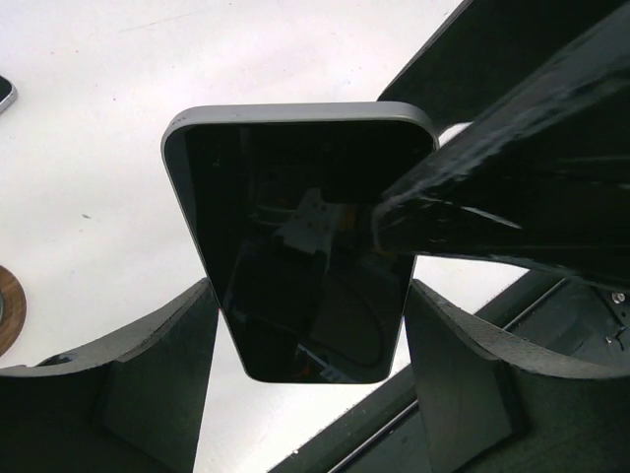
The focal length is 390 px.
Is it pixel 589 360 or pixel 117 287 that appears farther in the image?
pixel 589 360

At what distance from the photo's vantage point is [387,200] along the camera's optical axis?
3.77 inches

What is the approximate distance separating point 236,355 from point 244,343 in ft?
0.657

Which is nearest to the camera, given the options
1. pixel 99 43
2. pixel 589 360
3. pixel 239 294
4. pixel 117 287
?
pixel 239 294

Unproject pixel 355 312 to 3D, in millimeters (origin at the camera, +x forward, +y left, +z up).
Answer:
(144, -14, -26)

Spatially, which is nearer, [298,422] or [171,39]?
[298,422]

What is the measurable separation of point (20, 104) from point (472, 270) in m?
0.485

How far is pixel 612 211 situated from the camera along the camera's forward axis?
0.227 ft

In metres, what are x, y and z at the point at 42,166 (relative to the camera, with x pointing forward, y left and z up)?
(0.345, 0.248, 0.069)

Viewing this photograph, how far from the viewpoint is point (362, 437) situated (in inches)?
13.99

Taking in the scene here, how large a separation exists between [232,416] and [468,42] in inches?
12.80

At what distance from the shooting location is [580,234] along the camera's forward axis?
7.4cm

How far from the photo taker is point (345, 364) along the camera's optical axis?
6.57 inches

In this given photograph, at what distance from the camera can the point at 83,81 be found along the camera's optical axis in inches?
14.80

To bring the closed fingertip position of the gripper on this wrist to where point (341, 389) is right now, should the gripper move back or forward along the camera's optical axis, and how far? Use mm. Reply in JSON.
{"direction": "forward", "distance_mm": 212}

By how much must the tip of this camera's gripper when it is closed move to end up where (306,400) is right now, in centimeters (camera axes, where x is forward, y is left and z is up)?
(20.1, 0.8, -12.6)

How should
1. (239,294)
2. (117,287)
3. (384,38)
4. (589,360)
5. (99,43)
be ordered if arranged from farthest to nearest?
1. (384,38)
2. (589,360)
3. (99,43)
4. (117,287)
5. (239,294)

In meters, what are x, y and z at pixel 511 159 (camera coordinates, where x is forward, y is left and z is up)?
(0.067, -0.034, 0.014)

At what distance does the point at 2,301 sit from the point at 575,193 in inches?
15.05

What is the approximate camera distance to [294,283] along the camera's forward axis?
0.134 metres

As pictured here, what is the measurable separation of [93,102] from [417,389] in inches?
15.62

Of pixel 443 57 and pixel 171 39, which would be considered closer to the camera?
pixel 443 57

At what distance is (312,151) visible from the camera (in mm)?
97

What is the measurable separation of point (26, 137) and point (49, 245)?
106mm

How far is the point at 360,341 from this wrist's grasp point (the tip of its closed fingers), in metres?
0.031

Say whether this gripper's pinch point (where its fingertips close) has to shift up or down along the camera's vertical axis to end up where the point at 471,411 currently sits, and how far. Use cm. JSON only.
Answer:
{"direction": "down", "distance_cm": 2.0}

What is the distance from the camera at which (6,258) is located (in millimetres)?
318
